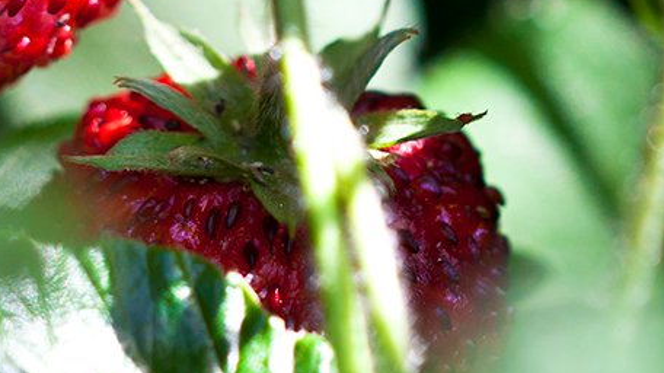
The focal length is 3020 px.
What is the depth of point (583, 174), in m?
0.148
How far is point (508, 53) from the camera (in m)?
0.148
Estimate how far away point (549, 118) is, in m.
0.148
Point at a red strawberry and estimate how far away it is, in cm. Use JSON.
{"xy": [280, 252], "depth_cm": 10.6}
